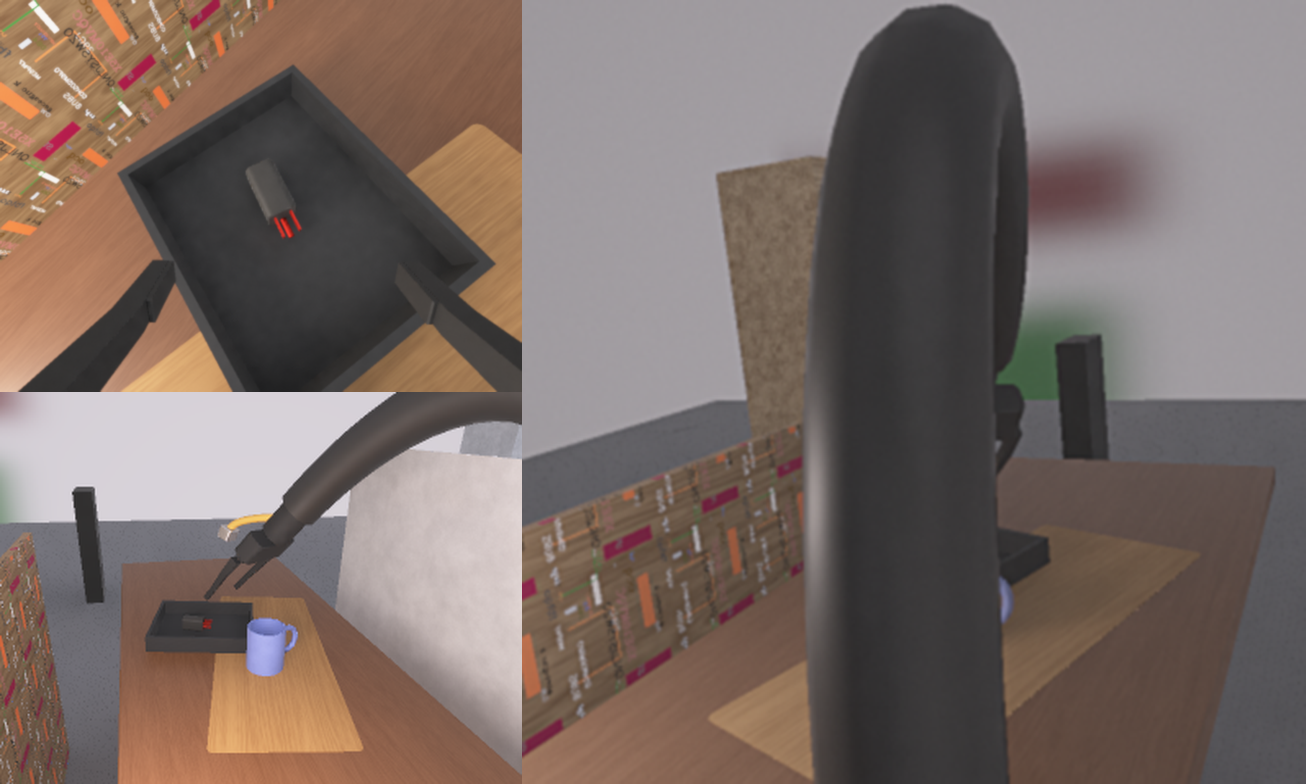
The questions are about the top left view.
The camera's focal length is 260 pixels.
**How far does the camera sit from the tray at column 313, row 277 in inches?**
7.8

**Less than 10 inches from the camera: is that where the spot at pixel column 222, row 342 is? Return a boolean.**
True

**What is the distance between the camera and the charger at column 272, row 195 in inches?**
7.6

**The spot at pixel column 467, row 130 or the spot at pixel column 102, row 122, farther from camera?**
spot at pixel column 102, row 122

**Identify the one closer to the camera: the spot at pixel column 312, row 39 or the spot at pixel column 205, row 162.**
spot at pixel column 205, row 162

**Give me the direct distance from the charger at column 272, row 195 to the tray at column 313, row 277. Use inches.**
2.7

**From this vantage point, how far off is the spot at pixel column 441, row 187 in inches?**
8.5

